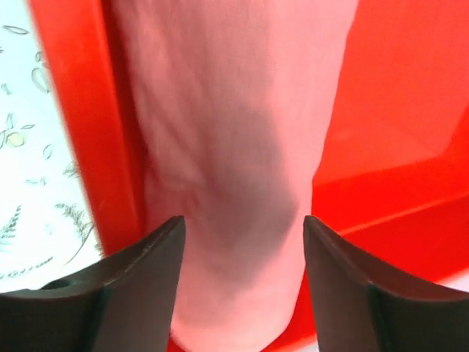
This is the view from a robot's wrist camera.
- Suppose you stand behind the camera facing the same way. Which shoulder, right or left, is the red tray at <416, 184> closer to?
- right
- To find the red tray at <416, 184> in a copy of this photo flipped top-to-bottom, should you look on the left or right?
- right
